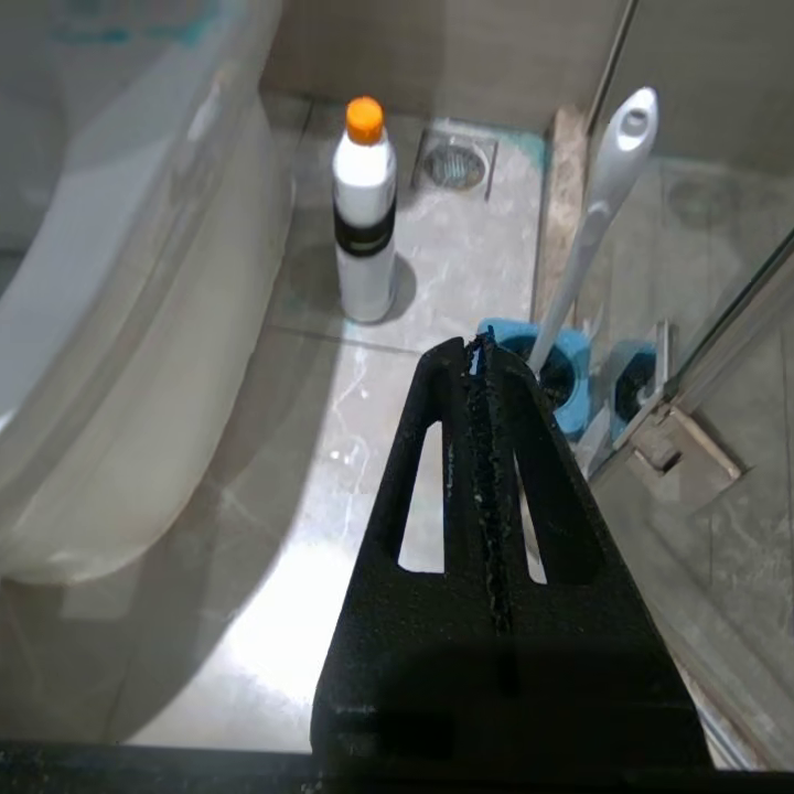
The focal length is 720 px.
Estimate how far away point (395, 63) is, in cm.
90.0
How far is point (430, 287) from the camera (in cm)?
85.0
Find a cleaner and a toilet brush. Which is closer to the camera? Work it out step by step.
Cleaner: pixel (366, 211), depth ≈ 65.5 cm
Toilet brush: pixel (603, 211), depth ≈ 42.7 cm
Comparison: 42.7 < 65.5
Closer to the camera: toilet brush
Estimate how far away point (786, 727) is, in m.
0.65
